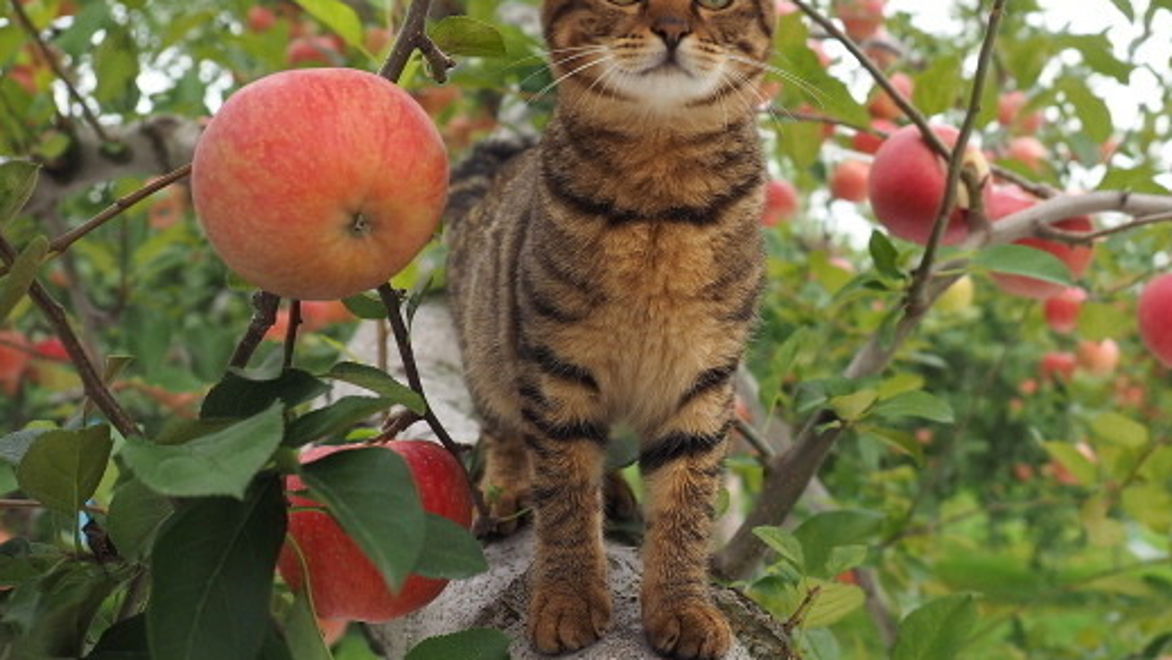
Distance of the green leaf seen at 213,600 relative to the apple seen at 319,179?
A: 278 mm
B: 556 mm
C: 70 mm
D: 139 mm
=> D: 139 mm
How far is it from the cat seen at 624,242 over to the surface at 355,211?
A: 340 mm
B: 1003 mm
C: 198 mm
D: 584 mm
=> C: 198 mm
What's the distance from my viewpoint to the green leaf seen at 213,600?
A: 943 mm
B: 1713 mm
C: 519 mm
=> C: 519 mm
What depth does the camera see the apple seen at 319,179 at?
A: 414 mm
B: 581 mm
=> B: 581 mm
